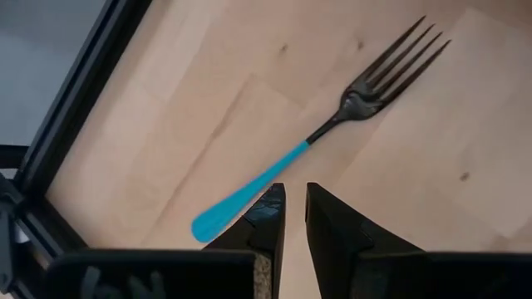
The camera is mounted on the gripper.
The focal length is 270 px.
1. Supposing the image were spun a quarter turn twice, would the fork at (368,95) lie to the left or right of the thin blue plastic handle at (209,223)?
Left
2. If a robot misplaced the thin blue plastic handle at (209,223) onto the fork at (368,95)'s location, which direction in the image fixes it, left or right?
Left
